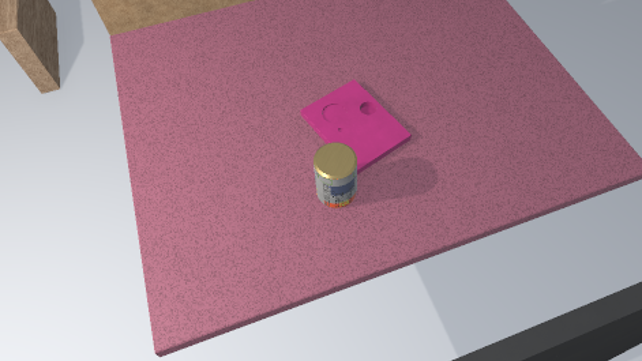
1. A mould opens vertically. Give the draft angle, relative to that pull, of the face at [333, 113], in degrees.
89
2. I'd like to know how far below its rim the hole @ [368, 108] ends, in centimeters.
1.4
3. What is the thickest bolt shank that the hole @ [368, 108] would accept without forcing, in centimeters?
3.4
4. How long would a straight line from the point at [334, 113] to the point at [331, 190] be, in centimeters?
21.7
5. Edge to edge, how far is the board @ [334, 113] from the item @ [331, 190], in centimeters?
1.0
